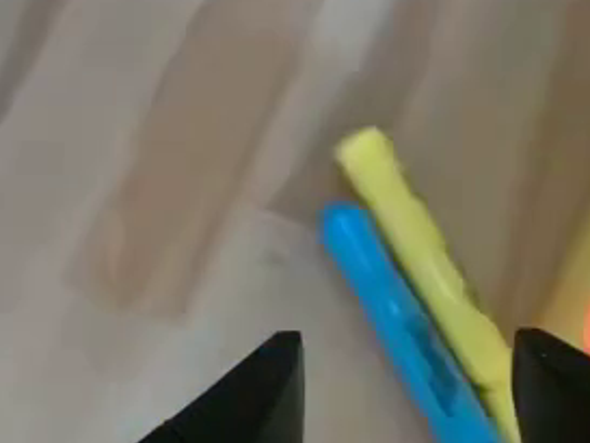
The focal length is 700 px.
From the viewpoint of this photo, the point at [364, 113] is 26.1 centimeters away.
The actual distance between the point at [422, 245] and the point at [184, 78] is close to 10.5 centimeters.
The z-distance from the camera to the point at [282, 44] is 26.8 centimeters.
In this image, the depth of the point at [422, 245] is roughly 22.8 centimeters.
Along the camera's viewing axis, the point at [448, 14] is 27.7 centimeters out.
